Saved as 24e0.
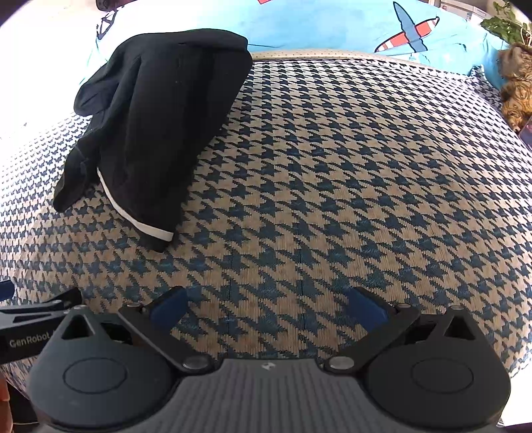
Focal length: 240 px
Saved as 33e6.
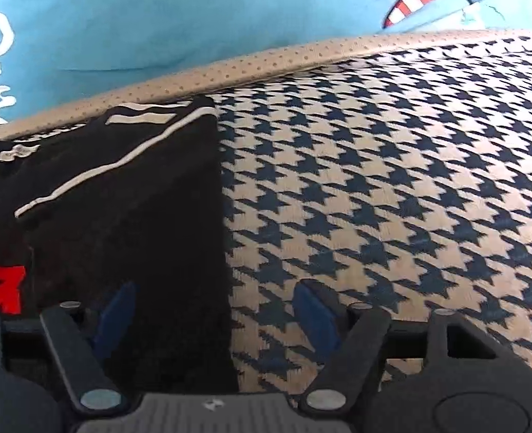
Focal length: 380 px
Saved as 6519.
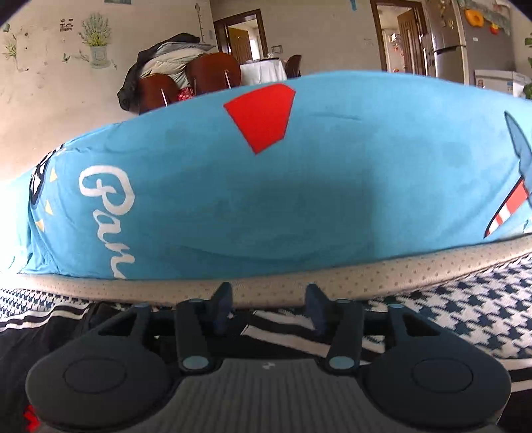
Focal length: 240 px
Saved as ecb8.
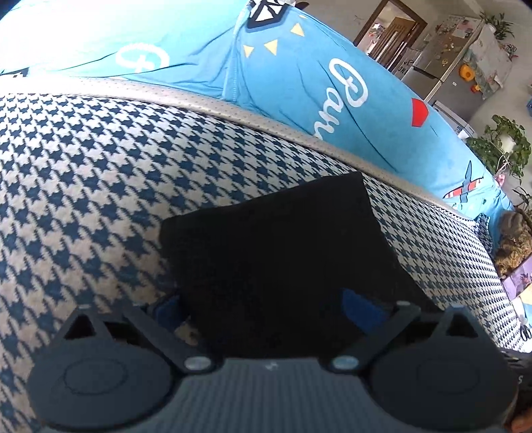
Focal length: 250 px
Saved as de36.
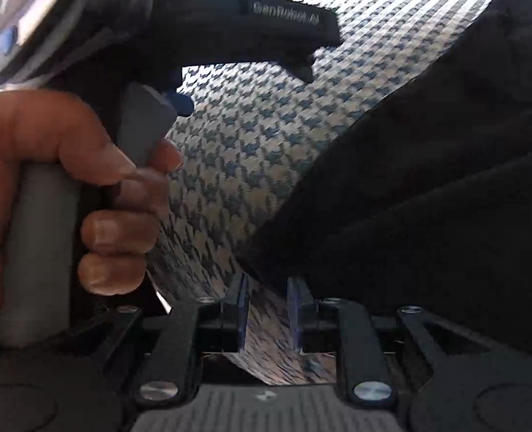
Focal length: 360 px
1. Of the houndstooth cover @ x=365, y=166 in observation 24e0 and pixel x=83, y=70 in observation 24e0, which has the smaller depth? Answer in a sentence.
I'd say the houndstooth cover @ x=365, y=166 in observation 24e0.
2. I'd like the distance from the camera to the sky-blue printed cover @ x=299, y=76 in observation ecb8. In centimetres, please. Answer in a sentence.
Its depth is about 31.1 centimeters.
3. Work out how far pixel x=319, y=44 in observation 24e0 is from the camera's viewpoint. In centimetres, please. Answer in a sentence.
Pixel x=319, y=44 in observation 24e0 sits about 36.0 centimeters away.
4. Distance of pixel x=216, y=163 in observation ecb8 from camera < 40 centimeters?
Yes.
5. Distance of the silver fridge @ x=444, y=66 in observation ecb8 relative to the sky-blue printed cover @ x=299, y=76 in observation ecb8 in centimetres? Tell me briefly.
Around 230.8 centimeters, point to point.
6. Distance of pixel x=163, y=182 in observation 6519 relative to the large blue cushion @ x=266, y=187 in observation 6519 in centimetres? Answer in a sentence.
My estimate is 9.3 centimeters.
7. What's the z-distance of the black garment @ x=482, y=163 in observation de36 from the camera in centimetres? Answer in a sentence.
I'd estimate 17.1 centimeters.
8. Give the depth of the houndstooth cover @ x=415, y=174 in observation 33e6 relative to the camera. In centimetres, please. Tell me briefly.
Estimated at 20.1 centimeters.
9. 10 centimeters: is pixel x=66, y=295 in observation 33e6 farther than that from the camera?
Yes.
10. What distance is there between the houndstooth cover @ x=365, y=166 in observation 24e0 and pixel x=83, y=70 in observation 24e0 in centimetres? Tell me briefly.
Roughly 57.8 centimeters.
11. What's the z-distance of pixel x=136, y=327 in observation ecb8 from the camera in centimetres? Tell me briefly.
About 7.1 centimeters from the camera.
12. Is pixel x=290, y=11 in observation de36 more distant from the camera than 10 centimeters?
Yes.
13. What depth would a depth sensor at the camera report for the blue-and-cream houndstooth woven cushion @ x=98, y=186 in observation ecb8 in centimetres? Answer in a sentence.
It's roughly 16.3 centimeters from the lens.
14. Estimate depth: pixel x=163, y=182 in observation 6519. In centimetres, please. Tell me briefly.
Close to 20.7 centimeters.
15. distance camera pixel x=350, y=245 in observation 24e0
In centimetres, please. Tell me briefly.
Close to 16.8 centimeters.
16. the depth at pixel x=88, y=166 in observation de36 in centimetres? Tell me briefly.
Roughly 10.3 centimeters.
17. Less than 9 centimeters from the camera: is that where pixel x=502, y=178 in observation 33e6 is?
No.
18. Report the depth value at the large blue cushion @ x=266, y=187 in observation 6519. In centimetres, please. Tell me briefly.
19.8 centimeters or so.
